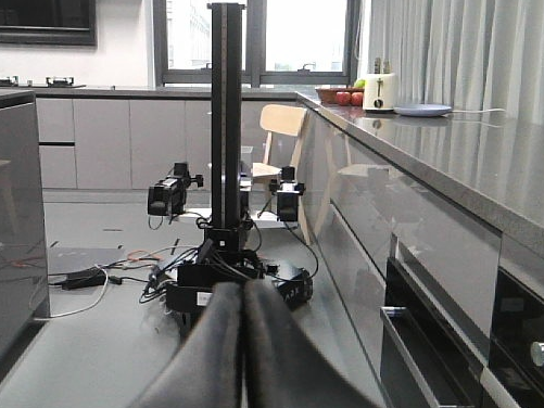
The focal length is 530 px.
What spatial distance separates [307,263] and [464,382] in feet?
6.28

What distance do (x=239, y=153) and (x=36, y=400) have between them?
1108 millimetres

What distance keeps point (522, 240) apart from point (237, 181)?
1448mm

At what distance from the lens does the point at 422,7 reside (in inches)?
122.32

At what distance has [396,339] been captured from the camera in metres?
1.33

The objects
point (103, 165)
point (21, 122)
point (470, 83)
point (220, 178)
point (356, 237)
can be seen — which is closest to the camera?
point (21, 122)

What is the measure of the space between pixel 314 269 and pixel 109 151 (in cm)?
197.1

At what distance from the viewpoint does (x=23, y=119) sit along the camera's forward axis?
1.72 meters

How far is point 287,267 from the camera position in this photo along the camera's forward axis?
239.2cm

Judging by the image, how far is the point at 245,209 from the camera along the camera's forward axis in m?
2.31

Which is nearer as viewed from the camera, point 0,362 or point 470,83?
point 0,362

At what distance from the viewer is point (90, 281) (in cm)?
230.1

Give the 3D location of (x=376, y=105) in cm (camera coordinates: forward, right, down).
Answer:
(224.6, 43.1, -40.9)

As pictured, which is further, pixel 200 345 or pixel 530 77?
pixel 530 77

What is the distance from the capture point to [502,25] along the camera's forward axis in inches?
86.81

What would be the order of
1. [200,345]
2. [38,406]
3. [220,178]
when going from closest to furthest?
[200,345]
[38,406]
[220,178]

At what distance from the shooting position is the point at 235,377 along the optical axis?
3.21 inches

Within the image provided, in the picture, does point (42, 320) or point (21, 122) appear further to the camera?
point (42, 320)

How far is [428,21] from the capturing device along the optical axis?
9.964 ft

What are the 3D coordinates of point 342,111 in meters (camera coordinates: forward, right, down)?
(2.270, 0.296, -0.392)

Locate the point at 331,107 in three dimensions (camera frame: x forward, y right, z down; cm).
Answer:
(244.1, 27.0, -43.7)

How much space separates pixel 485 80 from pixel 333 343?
1.33 m

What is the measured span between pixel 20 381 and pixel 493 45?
84.08 inches
